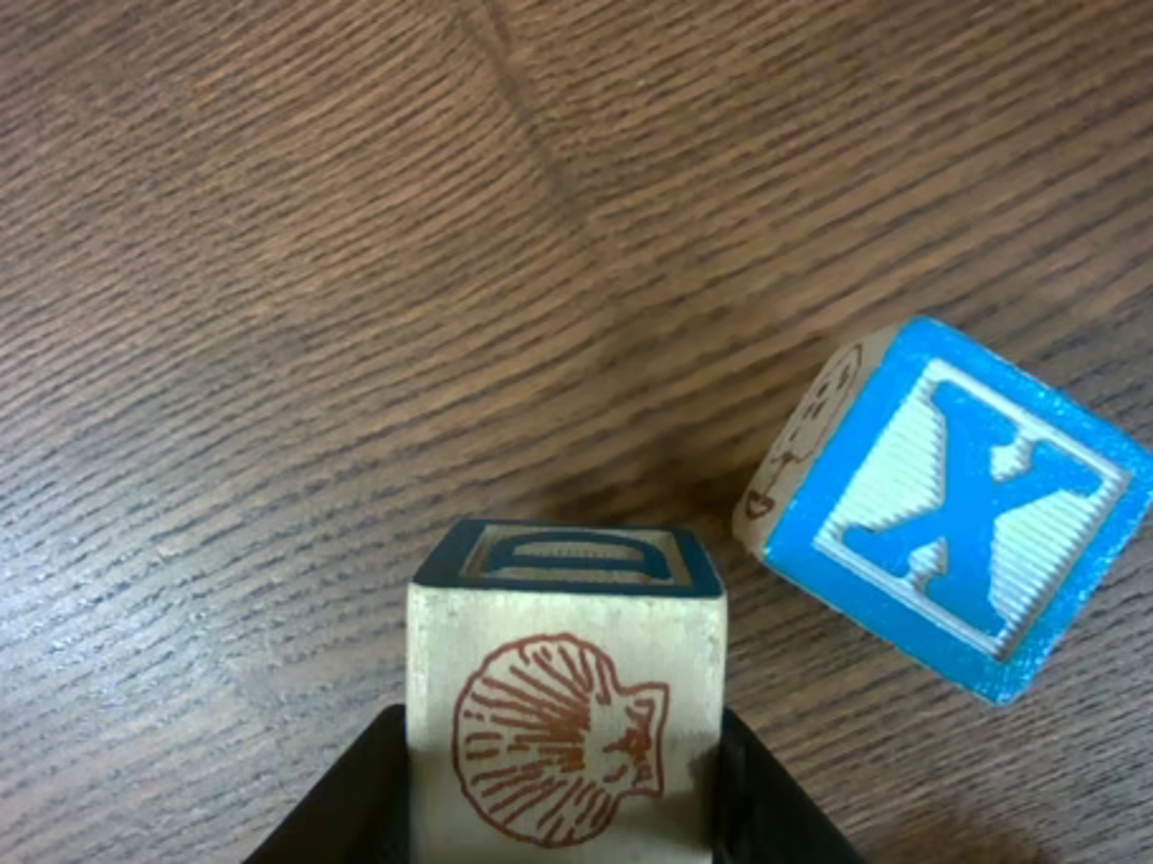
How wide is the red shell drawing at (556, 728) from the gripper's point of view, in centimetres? 1.9 cm
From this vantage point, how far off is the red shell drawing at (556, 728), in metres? 0.077 m
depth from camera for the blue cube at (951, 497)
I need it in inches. 3.2 in
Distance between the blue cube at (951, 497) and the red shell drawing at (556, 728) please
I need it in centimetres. 4.5 cm
